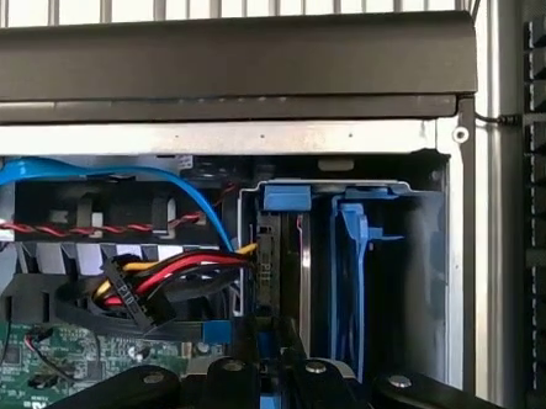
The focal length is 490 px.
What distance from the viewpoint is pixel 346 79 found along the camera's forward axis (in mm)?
156

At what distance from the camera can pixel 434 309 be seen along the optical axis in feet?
0.606

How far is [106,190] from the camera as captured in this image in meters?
0.226

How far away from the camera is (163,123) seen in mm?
158

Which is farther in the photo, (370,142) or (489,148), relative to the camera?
(489,148)

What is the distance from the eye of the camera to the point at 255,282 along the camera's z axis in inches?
6.98

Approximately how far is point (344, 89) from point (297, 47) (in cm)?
2.0

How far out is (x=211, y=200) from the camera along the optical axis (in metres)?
0.218

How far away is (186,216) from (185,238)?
1.1 cm

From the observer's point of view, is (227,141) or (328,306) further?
(328,306)

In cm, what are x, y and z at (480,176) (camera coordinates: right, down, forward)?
(13.1, -1.8, 32.2)

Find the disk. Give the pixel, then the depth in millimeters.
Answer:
[277,269], 177 millimeters

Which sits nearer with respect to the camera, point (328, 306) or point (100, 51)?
point (100, 51)

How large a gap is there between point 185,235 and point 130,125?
3.09 inches

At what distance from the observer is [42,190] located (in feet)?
0.753

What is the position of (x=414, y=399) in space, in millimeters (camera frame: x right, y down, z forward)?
(27, 37, 95)

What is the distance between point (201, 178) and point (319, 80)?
0.061m

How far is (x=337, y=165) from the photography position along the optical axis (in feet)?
0.540
